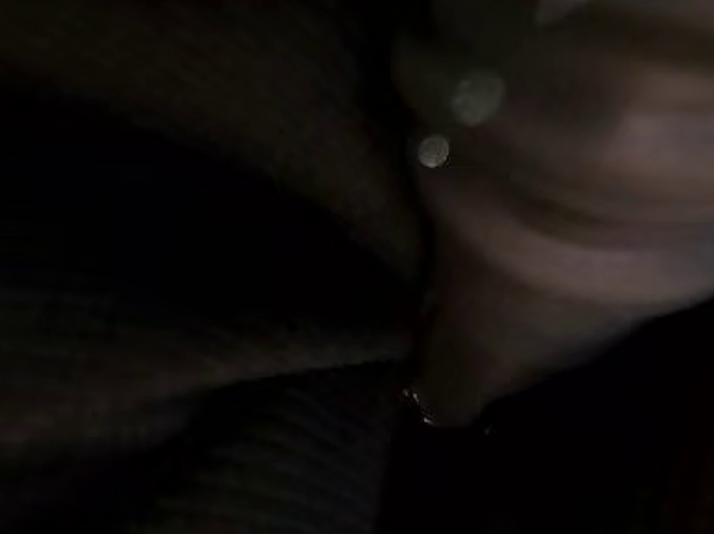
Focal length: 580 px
Query: How far away from the viewer does the point at (86, 318) sit in inches?
Result: 1.9 inches.
Query: How far is the point at (688, 165) to the point at (595, 12) in inches?
Result: 0.7 inches.
Query: camera to the point at (595, 12) distance pls
Report lengths in inches.
Result: 2.2 inches.
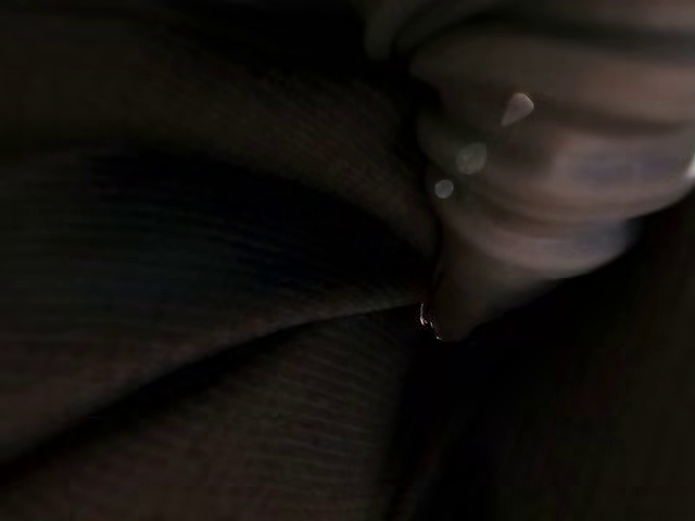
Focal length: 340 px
Query: How far away from the viewer does the point at (643, 475) sit in inches?
Result: 2.5 inches.
Query: How far is the point at (481, 74) to the point at (643, 475) in inches?
Result: 3.1 inches.
Query: camera to the point at (234, 70) distance pls
Report lengths in inches.
Result: 2.1 inches.
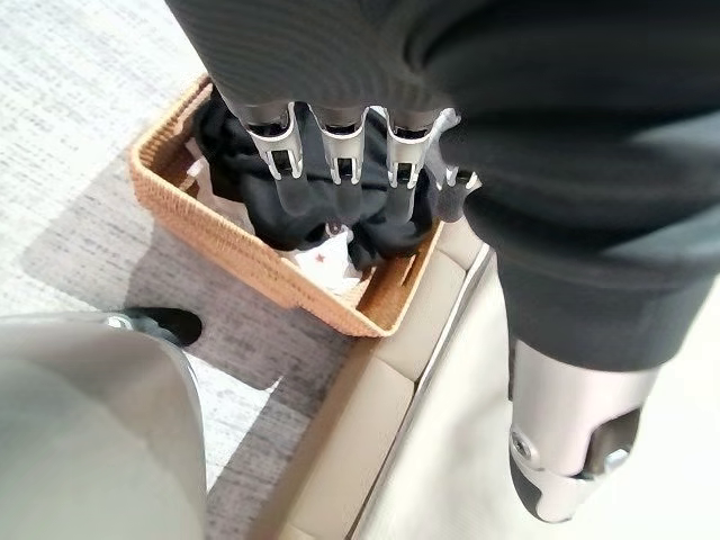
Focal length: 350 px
Query: How far away from the viewer does the point at (566, 506) sit in inches?
Result: 4.0 inches.
Query: How far is the point at (311, 89) to the point at (349, 380) in inches?
Result: 19.3 inches.
Query: camera to the point at (311, 89) distance pls
Report lengths in inches.
Result: 3.2 inches.
